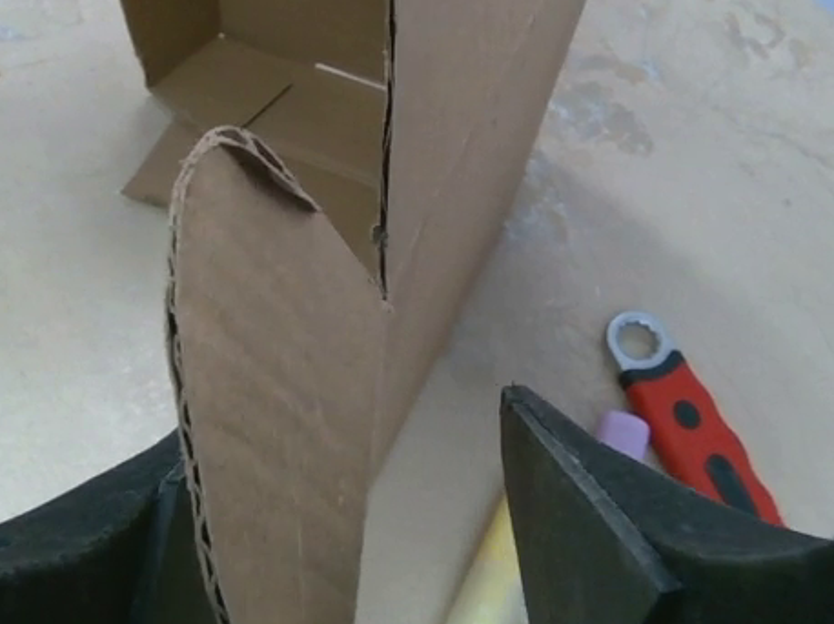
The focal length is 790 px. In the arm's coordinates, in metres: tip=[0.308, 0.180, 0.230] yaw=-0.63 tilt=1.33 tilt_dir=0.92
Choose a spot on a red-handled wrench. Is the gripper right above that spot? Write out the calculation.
Red-handled wrench: pixel (700, 448)
Where the gripper would land: (352, 547)
Offset right in the picture ≈ 0.154 m
Offset up in the picture ≈ 0.040 m
Picture right, in the arm's axes = (cos(yaw), sin(yaw)) = (cos(-0.63), sin(-0.63)) = (0.808, -0.589)
Picture up, in the arm's axes = (-sin(yaw), cos(yaw)) = (0.589, 0.808)
Move = offset right × picture right + offset up × picture up = 0.154 × (0.808, -0.589) + 0.040 × (0.589, 0.808) = (0.148, -0.058) m
Goal = tip + move = (0.308, 0.180) + (0.148, -0.058) = (0.456, 0.122) m
Distance to move = √(0.148² + (-0.058)²) = 0.159 m
Lined up (within 0.02 m)? 0.159 ≥ 0.02, so no
